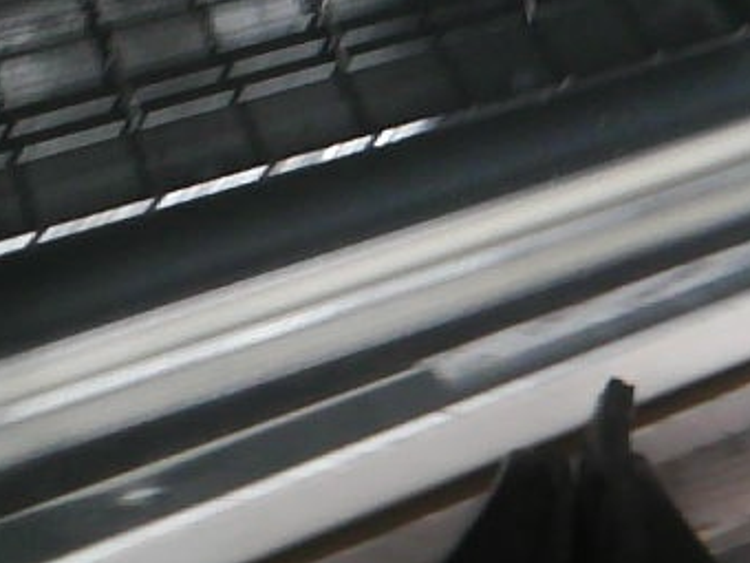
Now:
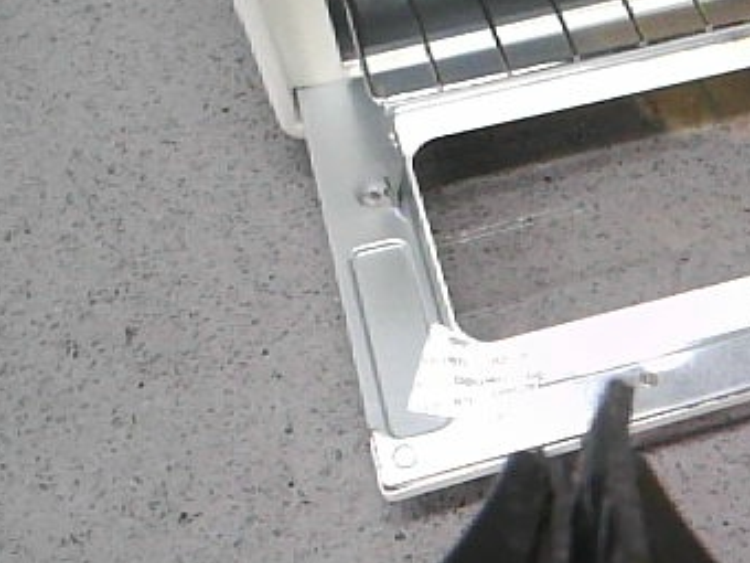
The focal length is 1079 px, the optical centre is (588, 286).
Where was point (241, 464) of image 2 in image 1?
out of view
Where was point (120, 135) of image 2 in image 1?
out of view
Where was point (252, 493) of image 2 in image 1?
out of view
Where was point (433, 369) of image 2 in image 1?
out of view
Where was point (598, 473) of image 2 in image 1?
on the gripper
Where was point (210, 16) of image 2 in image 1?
out of view
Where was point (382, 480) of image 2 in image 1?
out of view
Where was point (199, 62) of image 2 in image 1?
out of view
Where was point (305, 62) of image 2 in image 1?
out of view
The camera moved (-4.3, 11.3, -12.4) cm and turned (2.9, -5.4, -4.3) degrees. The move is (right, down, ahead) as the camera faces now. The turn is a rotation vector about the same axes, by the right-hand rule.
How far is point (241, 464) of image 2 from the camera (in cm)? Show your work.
In image 1: out of view, so can't triangulate
Depth by eye ~ 34.8 cm
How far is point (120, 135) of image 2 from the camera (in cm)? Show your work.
In image 1: out of view, so can't triangulate
Depth by eye ~ 43.4 cm
